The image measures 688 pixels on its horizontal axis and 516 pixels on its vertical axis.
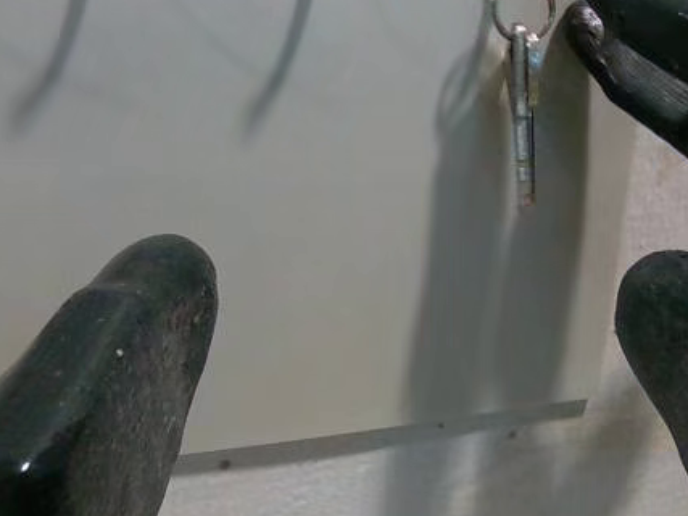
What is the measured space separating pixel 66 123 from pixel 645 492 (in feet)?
0.993

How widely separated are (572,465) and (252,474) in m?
0.146

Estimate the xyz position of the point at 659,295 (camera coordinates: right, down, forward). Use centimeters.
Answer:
(4.4, 0.5, 9.0)

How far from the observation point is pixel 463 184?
0.230 metres

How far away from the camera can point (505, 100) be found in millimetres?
223

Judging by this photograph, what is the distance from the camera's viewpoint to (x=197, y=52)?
0.193 m

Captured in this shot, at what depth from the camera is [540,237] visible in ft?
0.809

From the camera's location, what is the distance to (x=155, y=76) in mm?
192

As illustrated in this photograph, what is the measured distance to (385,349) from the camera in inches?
9.71

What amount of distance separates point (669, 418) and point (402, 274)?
151mm

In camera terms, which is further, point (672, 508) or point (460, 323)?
point (672, 508)

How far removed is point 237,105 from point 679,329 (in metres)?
0.150

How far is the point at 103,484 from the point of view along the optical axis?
0.066 m

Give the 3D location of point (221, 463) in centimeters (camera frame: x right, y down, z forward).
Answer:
(-4.5, 7.5, 24.7)

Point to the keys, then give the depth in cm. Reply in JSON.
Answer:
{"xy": [526, 107], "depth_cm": 22.3}

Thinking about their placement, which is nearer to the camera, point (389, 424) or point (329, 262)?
point (329, 262)

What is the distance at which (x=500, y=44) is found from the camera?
0.216 m

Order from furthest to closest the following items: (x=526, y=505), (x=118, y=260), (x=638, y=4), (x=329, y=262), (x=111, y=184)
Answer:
(x=526, y=505)
(x=329, y=262)
(x=111, y=184)
(x=638, y=4)
(x=118, y=260)
